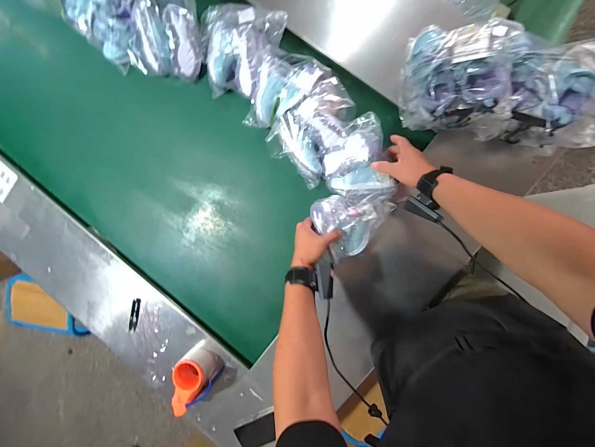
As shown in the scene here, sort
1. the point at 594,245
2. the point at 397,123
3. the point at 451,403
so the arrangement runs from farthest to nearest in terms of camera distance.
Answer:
the point at 397,123 → the point at 451,403 → the point at 594,245

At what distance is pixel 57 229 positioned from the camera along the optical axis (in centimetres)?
79.8

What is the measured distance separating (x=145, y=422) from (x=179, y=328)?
4.592 ft

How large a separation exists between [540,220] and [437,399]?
9.86 inches

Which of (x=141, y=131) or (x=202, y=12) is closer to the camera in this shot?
(x=202, y=12)

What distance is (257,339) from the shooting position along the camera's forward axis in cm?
74.3

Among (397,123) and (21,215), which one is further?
(21,215)

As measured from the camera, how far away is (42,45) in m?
0.86

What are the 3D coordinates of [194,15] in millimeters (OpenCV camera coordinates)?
(-255, -517, 630)

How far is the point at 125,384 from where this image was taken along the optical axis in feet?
5.25

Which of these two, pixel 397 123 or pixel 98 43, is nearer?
pixel 397 123

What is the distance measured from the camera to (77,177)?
81.6 centimetres

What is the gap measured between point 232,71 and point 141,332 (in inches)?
30.81

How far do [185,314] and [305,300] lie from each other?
0.45 m

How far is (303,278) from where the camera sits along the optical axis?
1.622 feet

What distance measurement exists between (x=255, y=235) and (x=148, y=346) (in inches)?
18.17

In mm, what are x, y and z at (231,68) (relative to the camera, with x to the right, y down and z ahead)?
(-171, -398, 653)

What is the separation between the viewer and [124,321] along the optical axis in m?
0.76

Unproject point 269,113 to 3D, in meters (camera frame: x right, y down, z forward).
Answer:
(-0.070, -0.276, 0.634)

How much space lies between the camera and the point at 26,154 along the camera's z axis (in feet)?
2.75

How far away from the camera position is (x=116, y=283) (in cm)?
77.1

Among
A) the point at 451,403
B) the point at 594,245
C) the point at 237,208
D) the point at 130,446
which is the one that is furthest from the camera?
the point at 130,446

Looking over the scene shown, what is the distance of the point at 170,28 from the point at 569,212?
3.867ft
